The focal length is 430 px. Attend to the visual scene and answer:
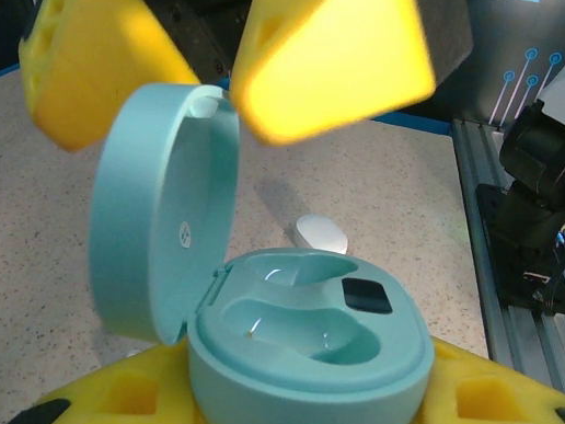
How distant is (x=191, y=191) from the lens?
77 mm

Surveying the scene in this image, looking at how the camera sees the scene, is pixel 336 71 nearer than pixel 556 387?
Yes

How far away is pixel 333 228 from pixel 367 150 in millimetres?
220

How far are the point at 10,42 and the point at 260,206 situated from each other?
567 mm

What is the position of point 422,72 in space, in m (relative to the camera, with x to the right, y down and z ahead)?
(0.027, -0.027, 0.080)

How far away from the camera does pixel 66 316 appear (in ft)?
1.12

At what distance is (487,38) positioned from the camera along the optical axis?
626mm

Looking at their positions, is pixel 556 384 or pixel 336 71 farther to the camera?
pixel 556 384

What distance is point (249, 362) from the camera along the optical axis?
0.06 m

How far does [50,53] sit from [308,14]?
8.7cm

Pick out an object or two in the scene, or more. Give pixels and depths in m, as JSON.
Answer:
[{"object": "open teal charging case", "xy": [309, 340], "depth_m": 0.068}]

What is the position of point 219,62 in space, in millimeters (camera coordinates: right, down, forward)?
(-25, -60, 172)

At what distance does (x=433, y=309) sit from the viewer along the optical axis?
1.235ft

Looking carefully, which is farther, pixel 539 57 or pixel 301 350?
pixel 539 57

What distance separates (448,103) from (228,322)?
72.2cm

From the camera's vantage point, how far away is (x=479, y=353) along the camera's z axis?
34.3cm

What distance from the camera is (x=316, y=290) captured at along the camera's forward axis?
7.5cm

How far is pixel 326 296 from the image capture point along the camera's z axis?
0.07 m
